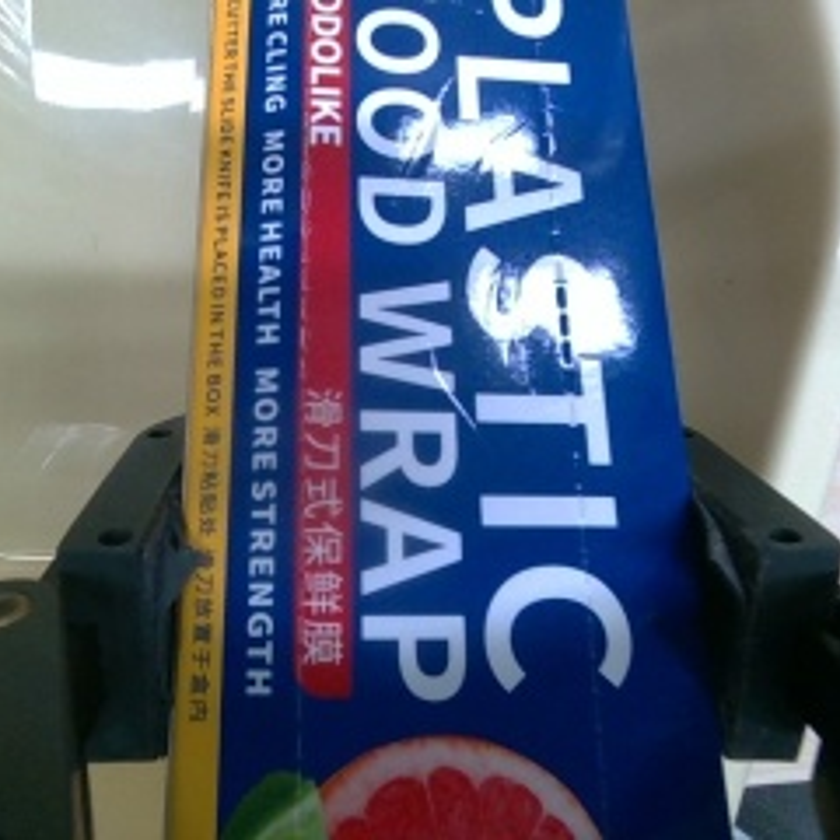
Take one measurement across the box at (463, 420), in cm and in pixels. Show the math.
Physical span ≈ 5.2 cm
Opposite edges: (190, 420), (680, 420)
Apparent span = 680 - 190 = 490 px
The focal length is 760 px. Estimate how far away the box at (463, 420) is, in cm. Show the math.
Depth = focal length × physical span / apparent span = 760 × 5.2 / 490 = 8.1 cm
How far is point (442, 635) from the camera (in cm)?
7.7
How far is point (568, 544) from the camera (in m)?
0.079
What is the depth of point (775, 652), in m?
0.073
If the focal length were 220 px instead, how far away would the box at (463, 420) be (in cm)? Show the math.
Depth = focal length × physical span / apparent span = 220 × 5.2 / 490 = 2.3 cm
